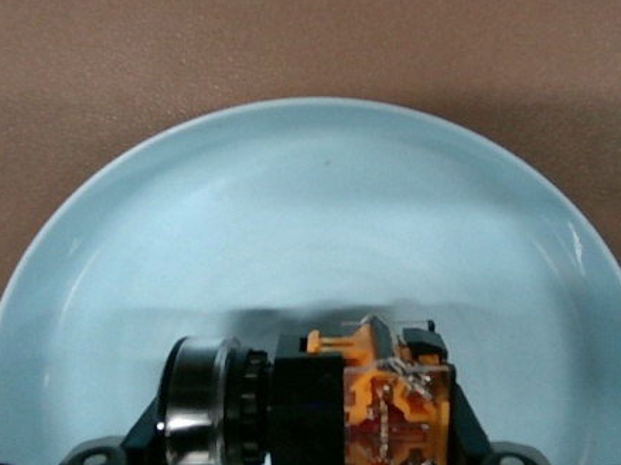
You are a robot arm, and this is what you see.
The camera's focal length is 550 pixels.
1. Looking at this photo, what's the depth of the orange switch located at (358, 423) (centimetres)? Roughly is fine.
12 centimetres.
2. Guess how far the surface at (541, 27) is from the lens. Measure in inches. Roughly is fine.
6 inches.
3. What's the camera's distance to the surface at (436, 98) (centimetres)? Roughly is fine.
15 centimetres.
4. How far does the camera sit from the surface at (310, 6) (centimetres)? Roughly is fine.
15 centimetres.
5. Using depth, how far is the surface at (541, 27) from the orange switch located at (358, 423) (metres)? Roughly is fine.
0.12 metres.
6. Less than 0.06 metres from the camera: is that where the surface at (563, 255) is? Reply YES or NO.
NO.
